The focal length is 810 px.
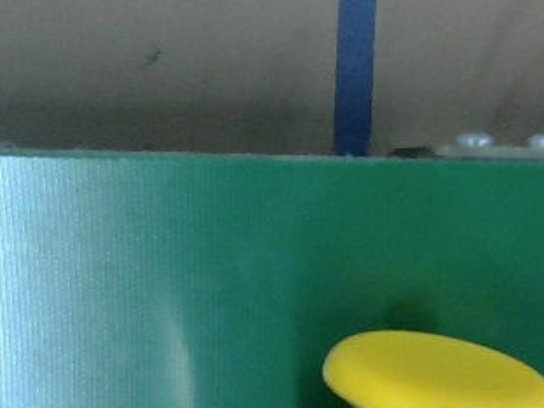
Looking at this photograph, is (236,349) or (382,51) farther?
(382,51)

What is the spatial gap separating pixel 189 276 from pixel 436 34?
0.106 metres

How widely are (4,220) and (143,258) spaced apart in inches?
1.13

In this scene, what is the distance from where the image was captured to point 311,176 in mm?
160

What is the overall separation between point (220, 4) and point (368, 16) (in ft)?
0.134

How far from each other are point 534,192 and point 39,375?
10.7 cm

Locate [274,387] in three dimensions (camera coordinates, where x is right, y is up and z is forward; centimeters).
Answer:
(0.1, -3.8, 16.5)

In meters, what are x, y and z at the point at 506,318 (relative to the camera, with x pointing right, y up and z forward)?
(0.047, -0.023, 0.160)

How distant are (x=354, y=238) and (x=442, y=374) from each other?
0.115 ft

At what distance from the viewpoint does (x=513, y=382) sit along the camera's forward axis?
13.6 cm

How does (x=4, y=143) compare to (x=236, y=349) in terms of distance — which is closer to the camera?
(x=236, y=349)

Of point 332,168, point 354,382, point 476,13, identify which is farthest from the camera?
point 476,13

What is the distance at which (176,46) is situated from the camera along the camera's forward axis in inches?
9.08

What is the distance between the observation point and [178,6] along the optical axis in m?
0.230

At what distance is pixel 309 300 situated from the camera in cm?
16.3

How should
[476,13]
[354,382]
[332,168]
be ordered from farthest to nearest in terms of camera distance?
[476,13]
[332,168]
[354,382]

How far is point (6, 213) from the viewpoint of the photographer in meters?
0.166

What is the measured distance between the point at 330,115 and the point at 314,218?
0.073 meters

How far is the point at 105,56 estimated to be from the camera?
0.232 meters

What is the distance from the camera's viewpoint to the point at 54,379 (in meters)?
0.168

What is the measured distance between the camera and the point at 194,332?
16.5 centimetres

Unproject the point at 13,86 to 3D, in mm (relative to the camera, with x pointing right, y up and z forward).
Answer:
(-72, 33, 235)
